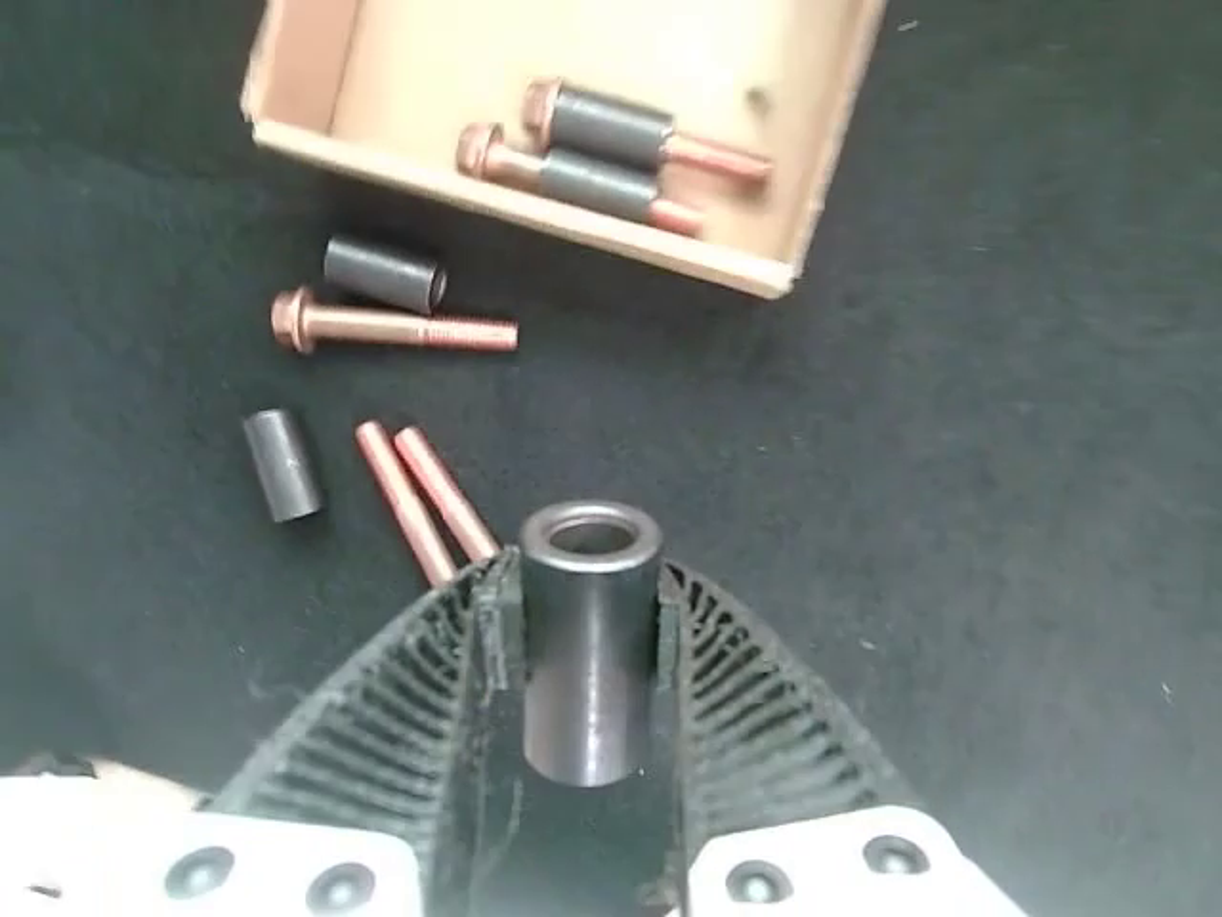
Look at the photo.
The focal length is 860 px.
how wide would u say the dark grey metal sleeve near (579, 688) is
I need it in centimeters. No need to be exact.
2cm
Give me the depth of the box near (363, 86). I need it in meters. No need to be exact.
0.28m
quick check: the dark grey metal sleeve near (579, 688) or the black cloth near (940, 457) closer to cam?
The dark grey metal sleeve
